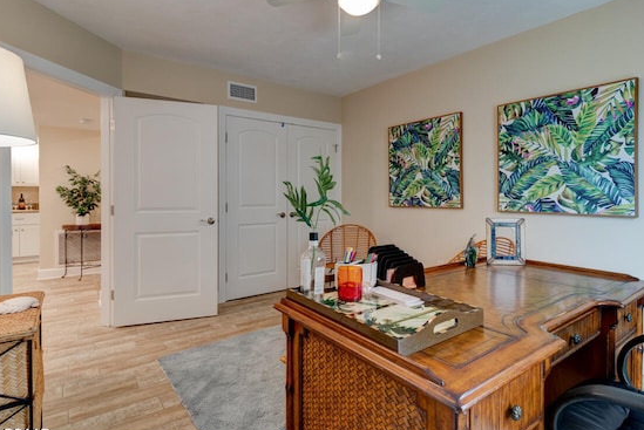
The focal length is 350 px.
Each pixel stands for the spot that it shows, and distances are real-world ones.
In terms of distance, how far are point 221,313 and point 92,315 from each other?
124 centimetres

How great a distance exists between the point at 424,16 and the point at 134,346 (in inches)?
131

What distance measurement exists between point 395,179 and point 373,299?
279 cm

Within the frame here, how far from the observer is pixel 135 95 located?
340cm

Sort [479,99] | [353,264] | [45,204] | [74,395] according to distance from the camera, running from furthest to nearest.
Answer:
1. [45,204]
2. [479,99]
3. [74,395]
4. [353,264]

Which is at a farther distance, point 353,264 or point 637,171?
point 637,171

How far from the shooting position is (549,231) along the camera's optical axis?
261 cm

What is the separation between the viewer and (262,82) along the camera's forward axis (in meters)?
3.93

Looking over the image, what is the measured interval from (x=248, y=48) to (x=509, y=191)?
2.57m

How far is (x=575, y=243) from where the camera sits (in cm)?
248

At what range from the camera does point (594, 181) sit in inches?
92.1

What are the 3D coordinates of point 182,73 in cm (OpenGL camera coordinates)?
(-138, 141, -345)

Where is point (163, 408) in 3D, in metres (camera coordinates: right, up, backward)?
(-0.88, -1.08, -1.99)

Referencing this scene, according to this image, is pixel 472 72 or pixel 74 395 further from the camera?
pixel 472 72

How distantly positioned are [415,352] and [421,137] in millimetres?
2956

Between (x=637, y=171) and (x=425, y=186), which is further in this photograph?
(x=425, y=186)

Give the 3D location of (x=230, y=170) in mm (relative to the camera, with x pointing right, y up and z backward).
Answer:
(-1000, 493, -3819)

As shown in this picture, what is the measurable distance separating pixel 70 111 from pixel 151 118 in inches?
94.6

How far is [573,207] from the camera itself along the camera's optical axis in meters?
2.45

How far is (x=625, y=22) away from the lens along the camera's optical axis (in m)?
2.19

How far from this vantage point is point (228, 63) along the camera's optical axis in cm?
347

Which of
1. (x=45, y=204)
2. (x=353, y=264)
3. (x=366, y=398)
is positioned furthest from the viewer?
(x=45, y=204)

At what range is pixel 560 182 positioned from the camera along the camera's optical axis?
8.19 feet
